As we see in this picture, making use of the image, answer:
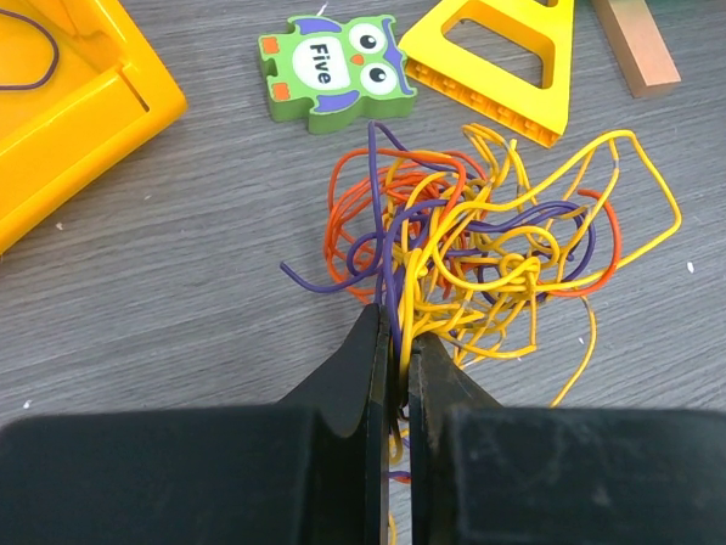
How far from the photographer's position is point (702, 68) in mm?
304

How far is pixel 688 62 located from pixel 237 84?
26.8 cm

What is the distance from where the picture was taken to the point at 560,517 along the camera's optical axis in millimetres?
30

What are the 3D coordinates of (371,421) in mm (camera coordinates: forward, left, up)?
(83, -2, -23)

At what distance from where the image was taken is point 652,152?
282mm

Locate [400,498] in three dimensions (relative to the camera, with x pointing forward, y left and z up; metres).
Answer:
(0.220, -0.016, -0.095)

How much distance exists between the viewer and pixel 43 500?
3.3 cm

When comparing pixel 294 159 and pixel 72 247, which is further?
pixel 294 159

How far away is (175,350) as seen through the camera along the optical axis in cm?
22.5

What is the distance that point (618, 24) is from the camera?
0.289 m

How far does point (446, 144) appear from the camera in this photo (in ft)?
0.875

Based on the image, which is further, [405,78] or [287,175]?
[405,78]

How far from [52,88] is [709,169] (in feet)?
1.122

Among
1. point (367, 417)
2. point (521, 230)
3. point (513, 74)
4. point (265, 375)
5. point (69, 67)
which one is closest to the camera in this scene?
point (367, 417)

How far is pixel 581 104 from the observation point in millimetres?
285

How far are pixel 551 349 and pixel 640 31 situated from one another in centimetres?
19.6

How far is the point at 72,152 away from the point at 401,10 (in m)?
0.182
